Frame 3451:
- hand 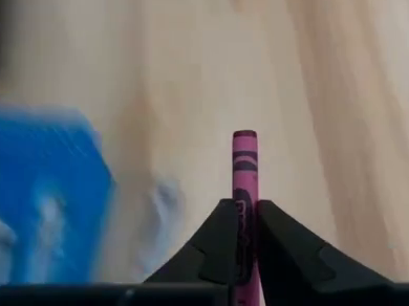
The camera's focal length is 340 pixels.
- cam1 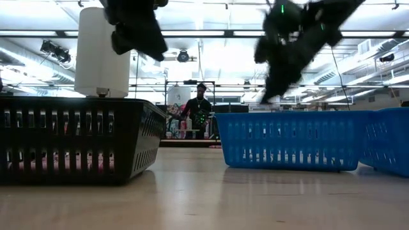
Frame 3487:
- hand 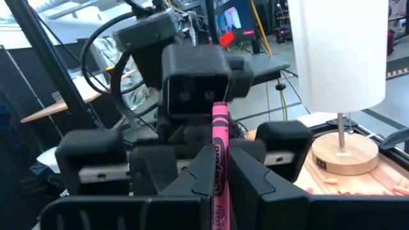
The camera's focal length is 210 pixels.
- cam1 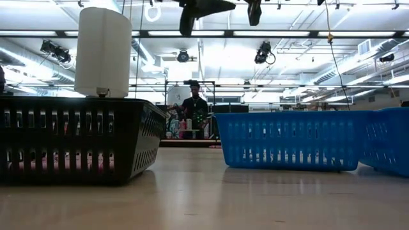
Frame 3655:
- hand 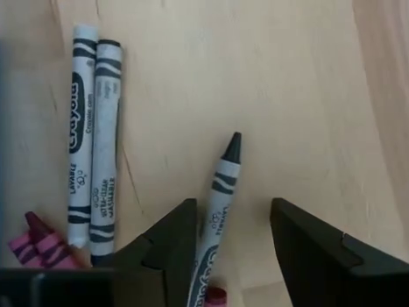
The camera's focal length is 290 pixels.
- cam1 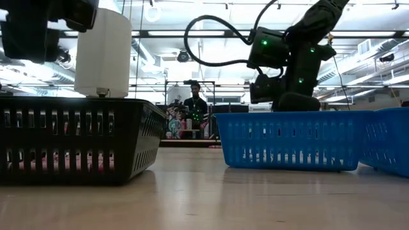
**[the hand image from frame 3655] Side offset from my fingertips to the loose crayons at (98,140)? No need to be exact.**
left: 5 cm

